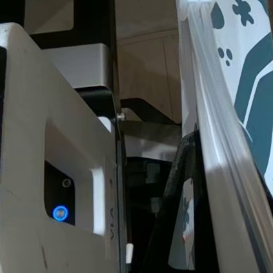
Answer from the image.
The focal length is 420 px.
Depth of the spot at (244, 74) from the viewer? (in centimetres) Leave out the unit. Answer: 14.2
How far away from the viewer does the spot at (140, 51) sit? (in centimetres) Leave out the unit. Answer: 118.7
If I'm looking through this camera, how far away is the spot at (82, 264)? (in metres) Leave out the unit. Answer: 0.305
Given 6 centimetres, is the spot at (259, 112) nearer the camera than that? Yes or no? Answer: No
